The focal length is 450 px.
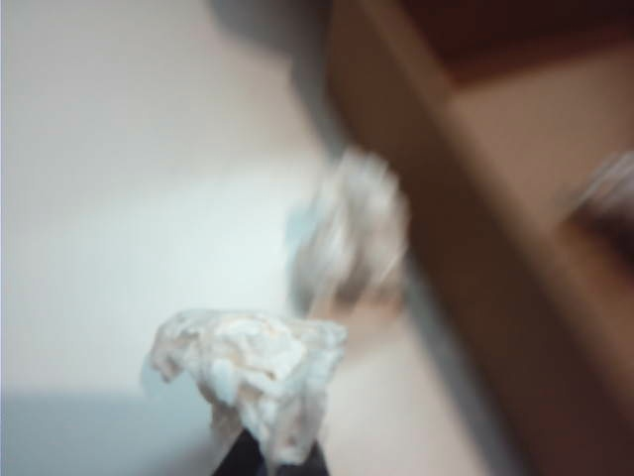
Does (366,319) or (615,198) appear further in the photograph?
(615,198)

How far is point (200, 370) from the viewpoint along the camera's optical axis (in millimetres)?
94

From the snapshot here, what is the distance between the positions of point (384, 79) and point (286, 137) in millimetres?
59

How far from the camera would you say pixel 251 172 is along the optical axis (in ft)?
0.617

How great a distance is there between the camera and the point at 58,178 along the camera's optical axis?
0.176 meters

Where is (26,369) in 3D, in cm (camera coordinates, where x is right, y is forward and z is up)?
(-9.6, 14.4, -4.2)

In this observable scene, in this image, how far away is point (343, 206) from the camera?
0.467 feet

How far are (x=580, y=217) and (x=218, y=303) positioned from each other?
15.5cm

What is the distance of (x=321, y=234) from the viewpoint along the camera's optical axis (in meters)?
0.146

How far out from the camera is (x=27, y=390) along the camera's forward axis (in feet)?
0.464

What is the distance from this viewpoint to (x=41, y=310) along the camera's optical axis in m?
0.153

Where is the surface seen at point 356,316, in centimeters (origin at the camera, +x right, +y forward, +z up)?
(1.1, 16.5, -2.9)

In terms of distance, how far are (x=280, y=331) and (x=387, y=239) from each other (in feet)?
0.168

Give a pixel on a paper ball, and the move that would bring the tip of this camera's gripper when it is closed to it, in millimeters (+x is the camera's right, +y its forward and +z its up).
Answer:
(253, 372), offset (-5, -6, 12)

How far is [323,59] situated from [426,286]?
0.125 m

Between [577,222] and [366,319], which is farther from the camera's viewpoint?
[577,222]

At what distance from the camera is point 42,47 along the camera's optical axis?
8.04 inches

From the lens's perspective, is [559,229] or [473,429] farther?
[559,229]
